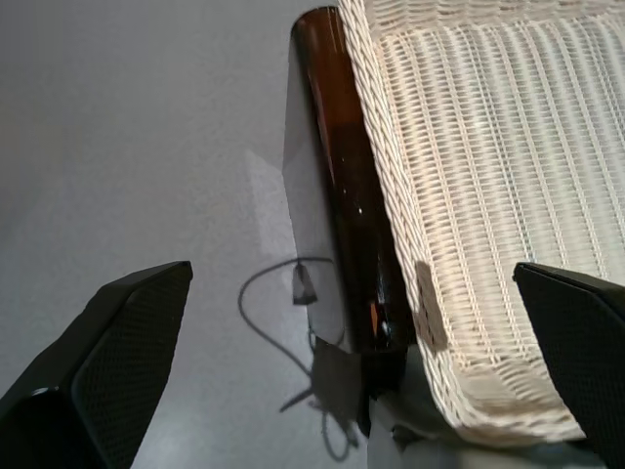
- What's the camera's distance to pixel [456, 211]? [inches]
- 11.5 in.
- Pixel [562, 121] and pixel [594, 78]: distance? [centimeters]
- 4.8 cm.
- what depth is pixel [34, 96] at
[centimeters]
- 73.4 cm.
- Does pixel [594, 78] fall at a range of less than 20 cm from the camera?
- No.
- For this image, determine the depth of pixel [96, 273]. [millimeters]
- 675 mm.
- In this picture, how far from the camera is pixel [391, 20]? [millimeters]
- 294 mm.
